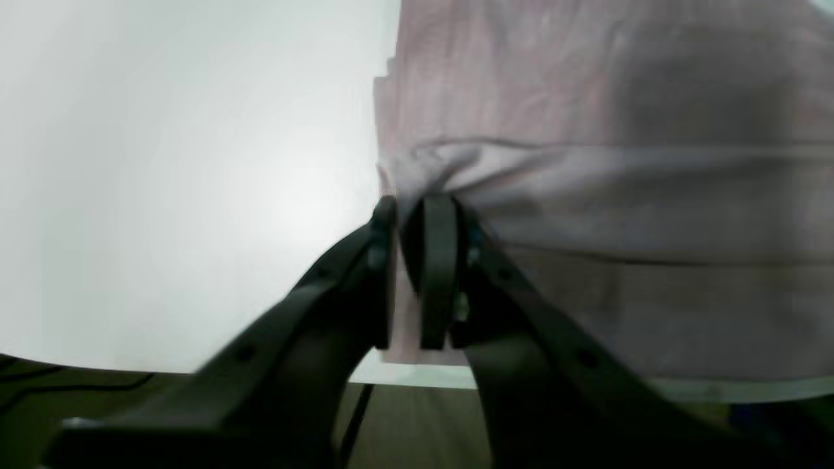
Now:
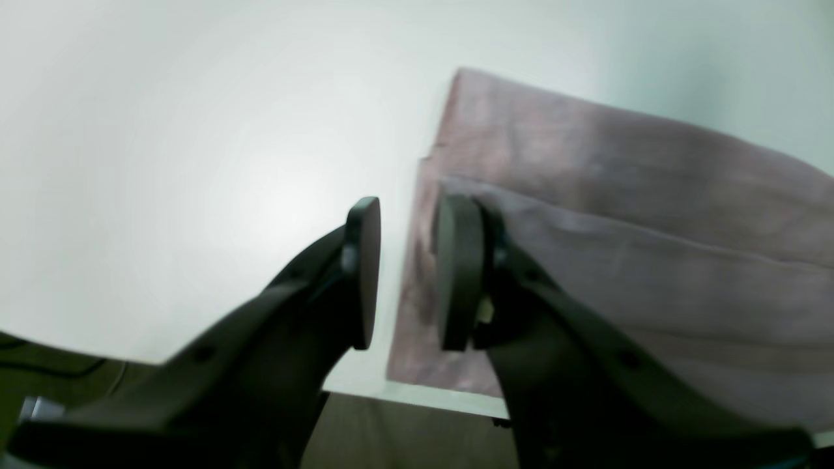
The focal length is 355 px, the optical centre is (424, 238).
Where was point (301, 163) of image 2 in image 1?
[263, 125]
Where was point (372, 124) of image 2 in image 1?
[336, 62]
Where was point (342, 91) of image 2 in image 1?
[295, 28]
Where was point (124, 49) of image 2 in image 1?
[57, 27]
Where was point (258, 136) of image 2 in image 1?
[211, 100]
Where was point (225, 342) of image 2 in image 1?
on the gripper
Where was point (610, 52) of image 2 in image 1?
out of view
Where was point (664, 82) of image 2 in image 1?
out of view
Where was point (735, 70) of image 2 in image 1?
out of view
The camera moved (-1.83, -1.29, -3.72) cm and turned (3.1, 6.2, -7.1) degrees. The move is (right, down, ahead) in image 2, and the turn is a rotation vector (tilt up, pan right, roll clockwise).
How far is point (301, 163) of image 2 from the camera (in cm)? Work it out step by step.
In image 1: (263, 125)
Lens distortion: small
With the camera's turn undone = (263, 125) rotated by (-3.1, -6.2, 7.1) degrees = (233, 118)
Disparity in x = 233 - 301 = -68 px
Pixels from centre = 233 - 424 = -191 px
Depth = (focal length * move right - pixels from centre * move ahead) / disparity = (355 * (-1.83) - (-191) * (-3.72)) / (-68) = (-649.65 - 710.52) / (-68) = -1360.17 / (-68) = 20.0 cm
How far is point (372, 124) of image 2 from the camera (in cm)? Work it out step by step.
In image 1: (336, 62)
Lens distortion: small
With the camera's turn undone = (336, 62) rotated by (-3.1, -6.2, 7.1) degrees = (319, 69)
Disparity in y = 69 - 124 = -55 px
Pixels from centre = 69 - 238 = -169 px
Depth = (focal length * move down - pixels from centre * move ahead) / disparity = (355 * (-1.29) - (-169) * (-3.72)) / (-55) = (-457.95 - 628.68) / (-55) = -1086.63 / (-55) = 19.8 cm
